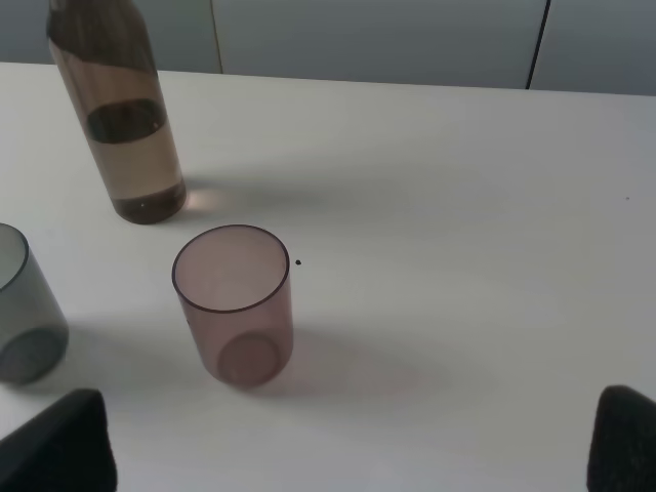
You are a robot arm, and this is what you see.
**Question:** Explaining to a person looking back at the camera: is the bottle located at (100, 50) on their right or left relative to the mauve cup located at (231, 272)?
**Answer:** right

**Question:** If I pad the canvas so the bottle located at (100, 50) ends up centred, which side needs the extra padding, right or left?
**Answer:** left

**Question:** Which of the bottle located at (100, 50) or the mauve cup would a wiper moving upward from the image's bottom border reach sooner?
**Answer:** the mauve cup

